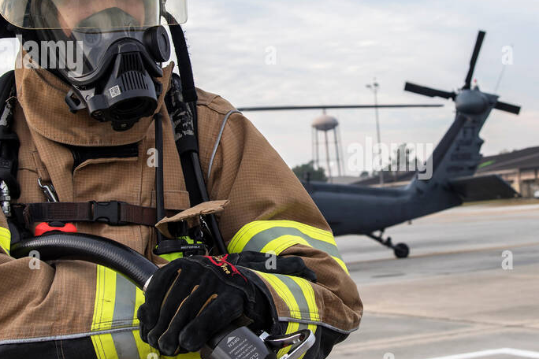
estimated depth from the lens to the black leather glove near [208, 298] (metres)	1.44
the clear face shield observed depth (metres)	1.75
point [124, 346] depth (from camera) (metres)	1.50
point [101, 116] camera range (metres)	1.67
